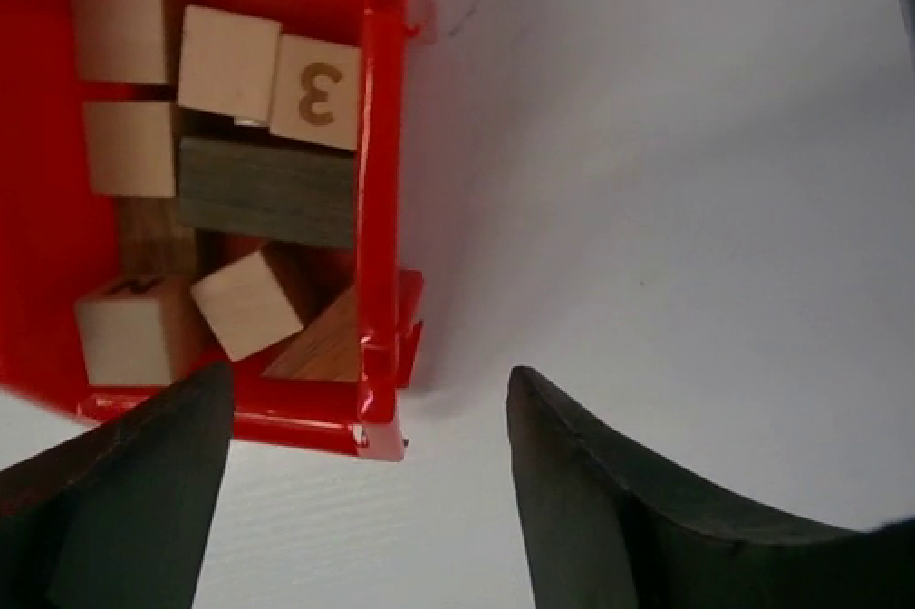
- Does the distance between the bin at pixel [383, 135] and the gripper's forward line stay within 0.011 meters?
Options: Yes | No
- No
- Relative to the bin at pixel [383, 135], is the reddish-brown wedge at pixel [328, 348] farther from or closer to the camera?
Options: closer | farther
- farther
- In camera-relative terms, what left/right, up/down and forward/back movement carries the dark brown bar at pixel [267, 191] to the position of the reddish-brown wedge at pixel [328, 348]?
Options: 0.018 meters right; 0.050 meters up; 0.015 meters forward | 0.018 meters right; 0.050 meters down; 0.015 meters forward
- 0.018 meters right; 0.050 meters down; 0.015 meters forward
